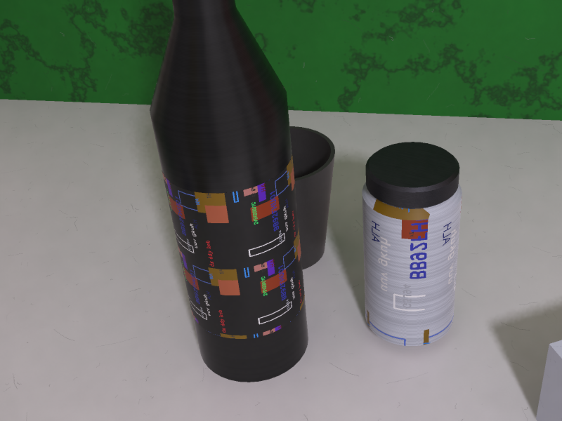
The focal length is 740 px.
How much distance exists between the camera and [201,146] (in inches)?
14.98

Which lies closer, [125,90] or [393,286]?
[393,286]

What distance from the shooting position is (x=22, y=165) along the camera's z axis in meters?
0.74

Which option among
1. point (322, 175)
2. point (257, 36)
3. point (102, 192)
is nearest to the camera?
point (322, 175)

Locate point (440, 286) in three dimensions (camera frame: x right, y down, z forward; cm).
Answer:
(10.0, 4.8, 46.4)

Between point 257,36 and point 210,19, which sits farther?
point 257,36

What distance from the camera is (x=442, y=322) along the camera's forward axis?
0.48 meters

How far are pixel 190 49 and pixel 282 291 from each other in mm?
160

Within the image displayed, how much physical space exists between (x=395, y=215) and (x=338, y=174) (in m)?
0.25

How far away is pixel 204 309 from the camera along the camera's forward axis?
1.498ft

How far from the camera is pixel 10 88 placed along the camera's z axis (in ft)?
2.83

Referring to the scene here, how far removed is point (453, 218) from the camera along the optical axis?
1.443ft

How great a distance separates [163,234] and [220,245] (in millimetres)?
217

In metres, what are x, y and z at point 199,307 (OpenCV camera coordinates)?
(-0.051, 0.061, 0.461)

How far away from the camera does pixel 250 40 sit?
1.247ft

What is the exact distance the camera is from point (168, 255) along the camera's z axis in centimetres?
60.0

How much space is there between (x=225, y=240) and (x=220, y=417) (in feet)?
0.40

